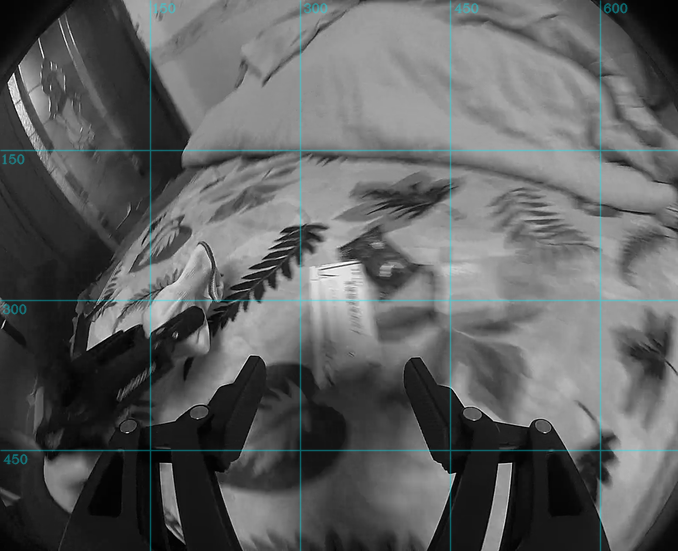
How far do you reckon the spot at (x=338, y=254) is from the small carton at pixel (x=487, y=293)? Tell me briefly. It's about 0.158 metres.
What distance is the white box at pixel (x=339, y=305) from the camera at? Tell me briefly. Its depth is about 0.225 metres.
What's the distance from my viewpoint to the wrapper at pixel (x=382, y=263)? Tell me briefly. 0.225 metres from the camera.
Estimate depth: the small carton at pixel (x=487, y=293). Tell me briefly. About 0.183 metres from the camera.
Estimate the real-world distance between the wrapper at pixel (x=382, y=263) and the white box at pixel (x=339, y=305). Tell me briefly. I get 0.052 metres.
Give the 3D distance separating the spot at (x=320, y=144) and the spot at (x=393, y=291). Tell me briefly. Estimated: 0.320 metres.
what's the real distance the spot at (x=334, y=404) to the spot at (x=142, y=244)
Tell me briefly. ~0.516 metres
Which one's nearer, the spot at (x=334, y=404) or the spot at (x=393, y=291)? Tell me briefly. The spot at (x=334, y=404) is closest.
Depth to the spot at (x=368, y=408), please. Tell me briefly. Depth: 0.179 metres.
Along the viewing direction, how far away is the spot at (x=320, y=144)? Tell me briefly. 0.400 metres, roughly.
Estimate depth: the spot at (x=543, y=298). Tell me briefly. Roughly 0.167 metres.
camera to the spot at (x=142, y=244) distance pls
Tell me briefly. About 0.437 metres from the camera.
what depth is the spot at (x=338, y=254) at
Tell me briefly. Maybe 0.279 metres.
